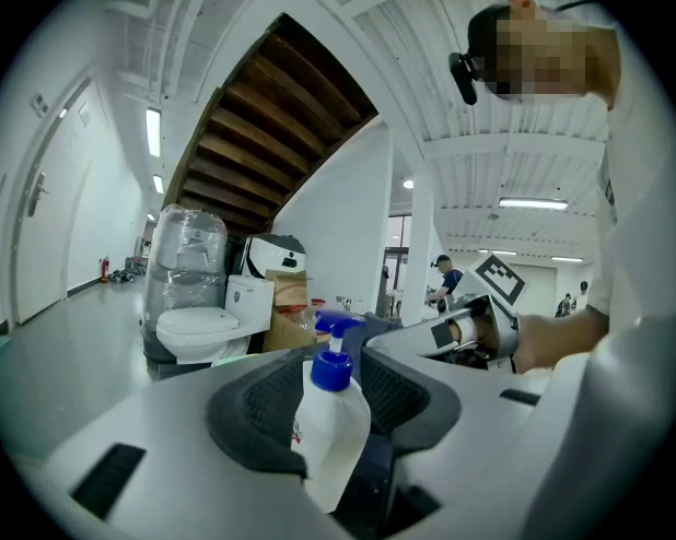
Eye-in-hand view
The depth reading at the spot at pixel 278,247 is 134cm.
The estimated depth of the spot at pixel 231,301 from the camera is 99cm.
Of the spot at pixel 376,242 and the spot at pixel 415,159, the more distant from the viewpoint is the spot at pixel 415,159.
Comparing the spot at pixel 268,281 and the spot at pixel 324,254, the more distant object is the spot at pixel 324,254.
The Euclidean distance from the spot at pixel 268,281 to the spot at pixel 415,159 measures 208cm.
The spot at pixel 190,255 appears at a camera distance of 88cm.
